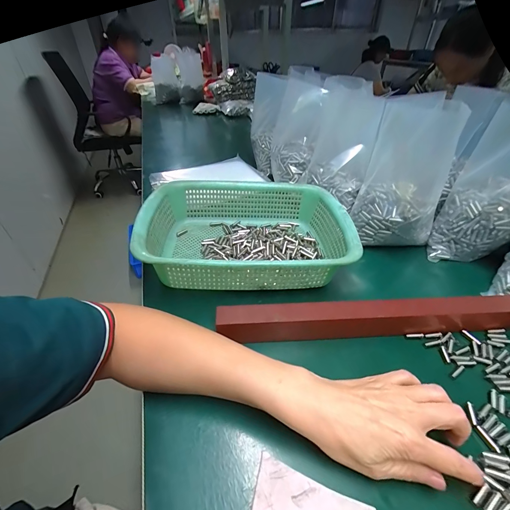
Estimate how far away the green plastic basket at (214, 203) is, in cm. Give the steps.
Edge pixels: (130, 236), (358, 236)
Physical size: about 35.5 cm
Size in the image = 358 - 130 = 228 px
Focal length: about 270 px
Depth = focal length * physical size / size in the image = 270 * 35.5 / 228 = 42.0 cm
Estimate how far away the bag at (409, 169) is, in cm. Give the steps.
Edge pixels: (433, 93), (382, 245)
Physical size: about 26.3 cm
Size in the image = sqrt((433 - 382)^2 + (245 - 93)^2) = 160 px
Depth = focal length * physical size / size in the image = 270 * 26.3 / 160 = 44.4 cm
